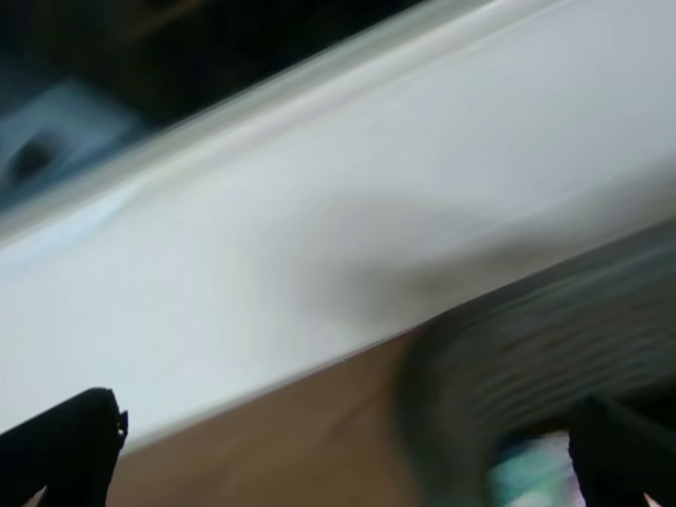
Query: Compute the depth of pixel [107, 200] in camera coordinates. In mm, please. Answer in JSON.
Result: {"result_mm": 405}
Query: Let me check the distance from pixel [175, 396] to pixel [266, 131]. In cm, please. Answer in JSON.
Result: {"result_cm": 41.4}
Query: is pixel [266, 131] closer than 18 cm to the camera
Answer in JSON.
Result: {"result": false}
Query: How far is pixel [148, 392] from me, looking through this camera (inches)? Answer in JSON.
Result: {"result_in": 23.8}
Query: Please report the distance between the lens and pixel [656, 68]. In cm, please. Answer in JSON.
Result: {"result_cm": 43.5}
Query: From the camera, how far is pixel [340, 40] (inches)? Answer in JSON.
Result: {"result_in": 15.5}
